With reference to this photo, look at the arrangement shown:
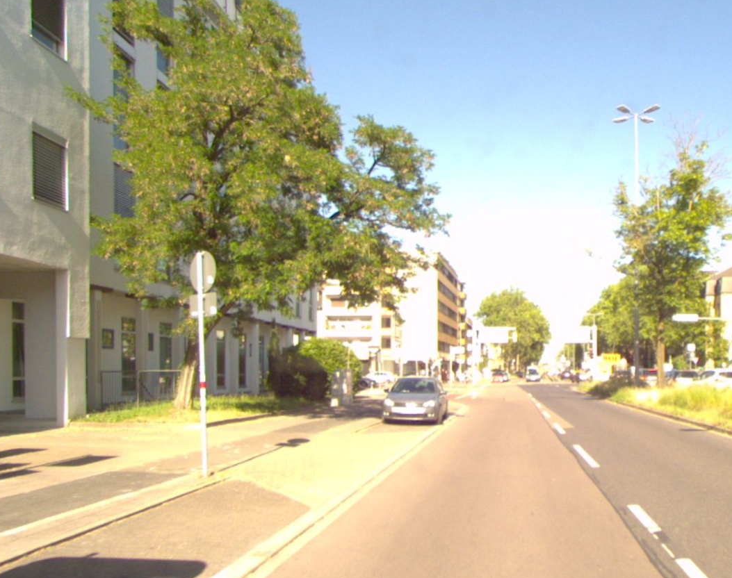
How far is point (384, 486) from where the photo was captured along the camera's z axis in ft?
31.1

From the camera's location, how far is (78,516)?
769cm

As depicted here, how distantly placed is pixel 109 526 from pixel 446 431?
11.9 meters

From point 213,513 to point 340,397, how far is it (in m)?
19.7

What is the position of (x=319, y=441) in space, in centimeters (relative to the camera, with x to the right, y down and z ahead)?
(-98, 355, 1490)

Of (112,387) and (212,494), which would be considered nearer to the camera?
(212,494)

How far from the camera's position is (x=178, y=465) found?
11.4 meters

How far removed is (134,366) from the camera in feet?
80.3

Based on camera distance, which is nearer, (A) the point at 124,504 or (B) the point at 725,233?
(A) the point at 124,504

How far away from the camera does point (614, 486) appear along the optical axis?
817cm

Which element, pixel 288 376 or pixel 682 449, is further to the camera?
pixel 288 376

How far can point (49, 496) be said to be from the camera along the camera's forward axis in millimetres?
9085

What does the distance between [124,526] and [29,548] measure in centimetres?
88

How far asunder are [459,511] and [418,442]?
25.0 feet

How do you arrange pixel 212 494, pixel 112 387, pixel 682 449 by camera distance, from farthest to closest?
pixel 112 387, pixel 682 449, pixel 212 494

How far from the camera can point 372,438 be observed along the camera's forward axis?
1560 centimetres

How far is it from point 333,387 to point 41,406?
17.3 meters

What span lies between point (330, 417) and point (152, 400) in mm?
5893

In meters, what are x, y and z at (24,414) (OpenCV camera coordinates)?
(-20.81, 8.35, 45.23)

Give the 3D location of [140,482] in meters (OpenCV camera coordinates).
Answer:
(-3.15, 2.86, 9.82)

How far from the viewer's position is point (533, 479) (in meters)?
9.17

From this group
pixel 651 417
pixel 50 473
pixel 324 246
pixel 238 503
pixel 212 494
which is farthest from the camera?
pixel 651 417

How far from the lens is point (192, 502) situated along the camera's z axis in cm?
834
